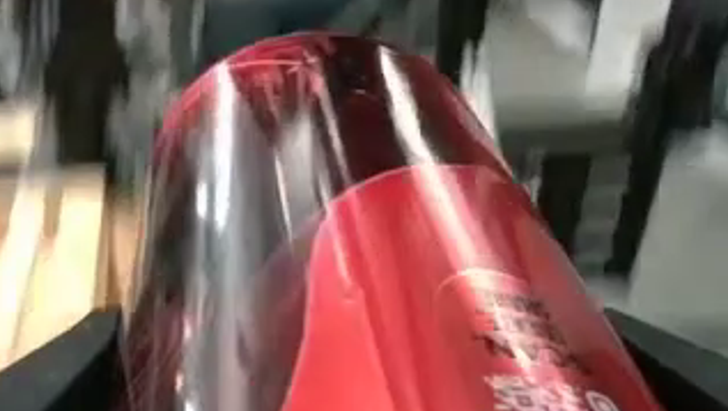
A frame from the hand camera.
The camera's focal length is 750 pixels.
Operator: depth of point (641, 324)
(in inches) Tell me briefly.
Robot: The distance between the lens and point (641, 324) is 4.0 in.
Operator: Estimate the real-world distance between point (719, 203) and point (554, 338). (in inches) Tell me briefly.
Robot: Point (719, 203) and point (554, 338) sit about 113.1 in from each other.
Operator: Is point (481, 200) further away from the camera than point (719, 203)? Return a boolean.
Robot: False
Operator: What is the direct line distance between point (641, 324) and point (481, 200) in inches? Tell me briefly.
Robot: Point (481, 200) lies at a distance from point (641, 324) of about 1.2 in.
